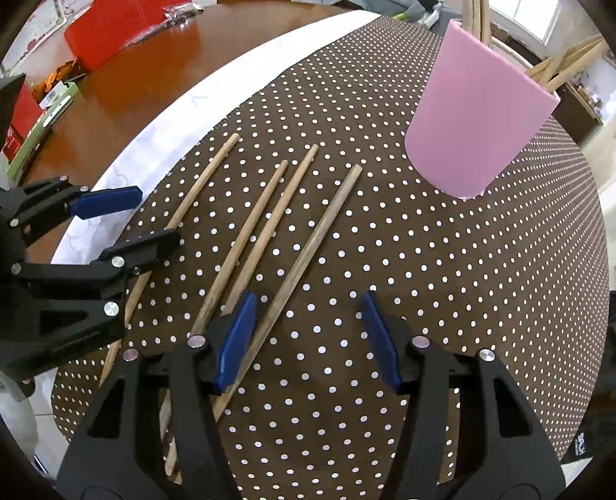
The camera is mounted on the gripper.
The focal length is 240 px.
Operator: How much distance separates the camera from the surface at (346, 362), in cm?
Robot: ~10.8 centimeters
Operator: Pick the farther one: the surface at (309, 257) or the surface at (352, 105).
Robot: the surface at (352, 105)
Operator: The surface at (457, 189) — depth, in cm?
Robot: ~13.9 centimeters
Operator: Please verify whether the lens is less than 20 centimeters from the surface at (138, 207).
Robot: yes
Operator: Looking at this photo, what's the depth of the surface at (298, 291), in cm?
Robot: ~12.2 centimeters
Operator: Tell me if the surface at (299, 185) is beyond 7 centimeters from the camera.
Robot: yes
